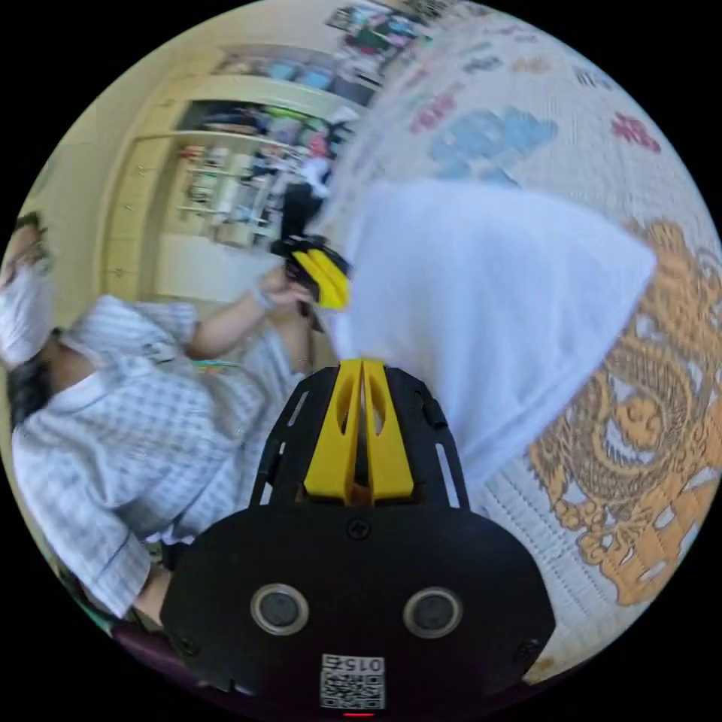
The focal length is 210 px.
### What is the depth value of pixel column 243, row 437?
10.9 inches

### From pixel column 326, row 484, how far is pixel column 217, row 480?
10.5 inches

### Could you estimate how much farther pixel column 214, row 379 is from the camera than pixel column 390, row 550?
10.9 inches

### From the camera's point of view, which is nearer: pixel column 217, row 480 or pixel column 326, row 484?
Pixel column 326, row 484

